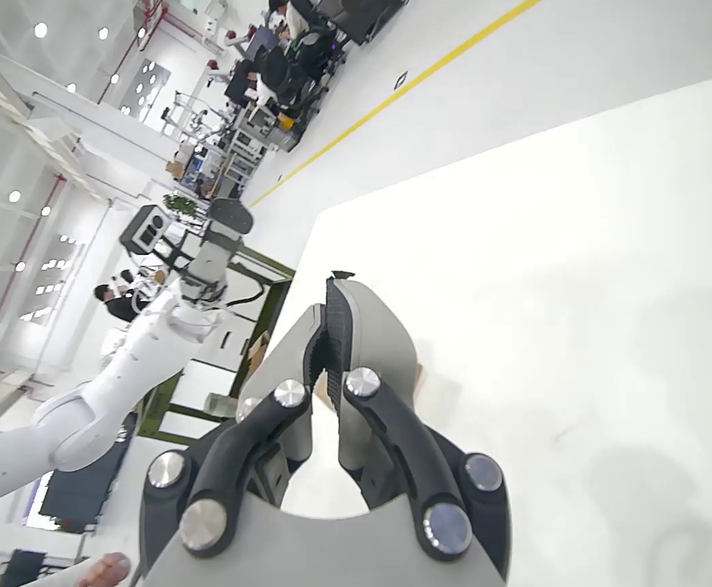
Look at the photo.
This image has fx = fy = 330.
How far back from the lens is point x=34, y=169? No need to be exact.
Depth: 477 cm.
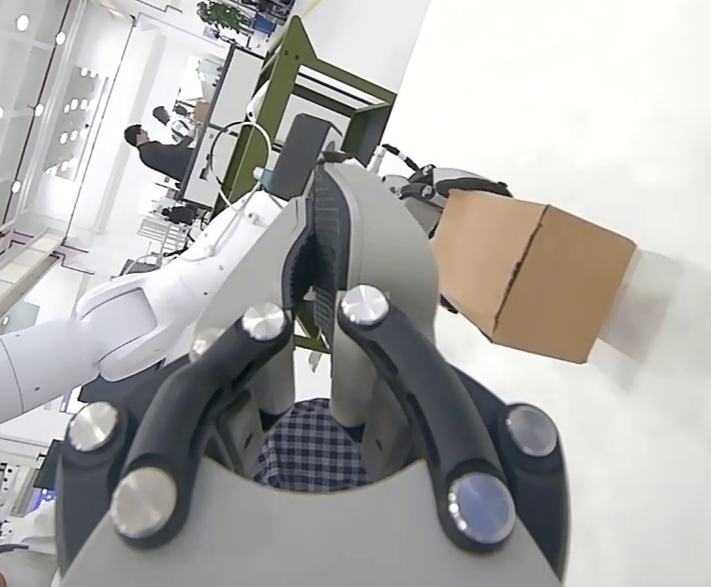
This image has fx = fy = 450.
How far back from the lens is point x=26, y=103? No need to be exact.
Depth: 516 cm.
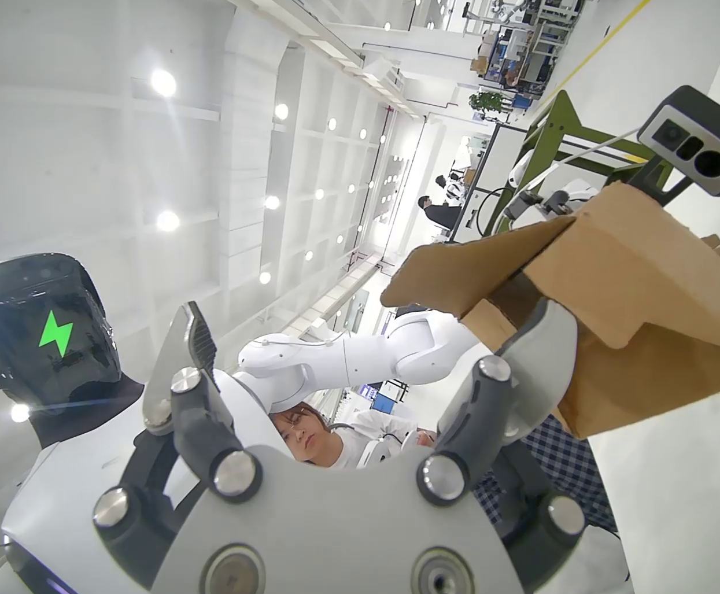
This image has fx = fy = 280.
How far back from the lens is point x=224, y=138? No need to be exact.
Depth: 389 cm.
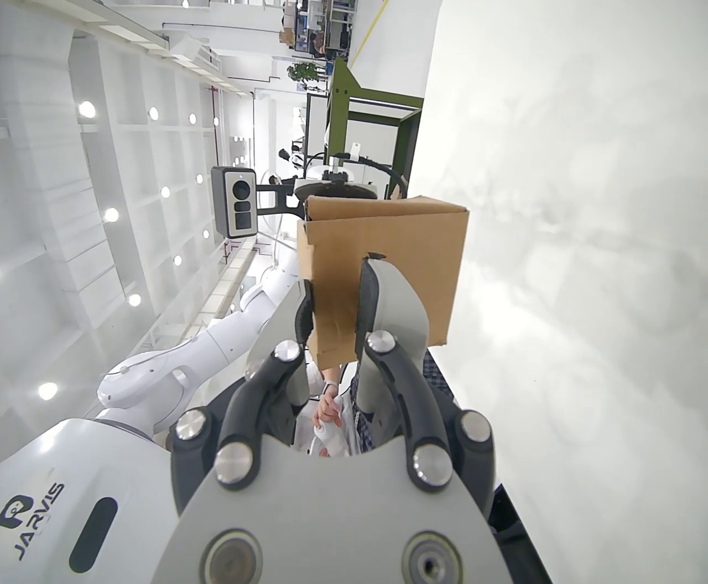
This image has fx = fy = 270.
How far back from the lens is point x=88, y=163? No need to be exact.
Depth: 371 cm.
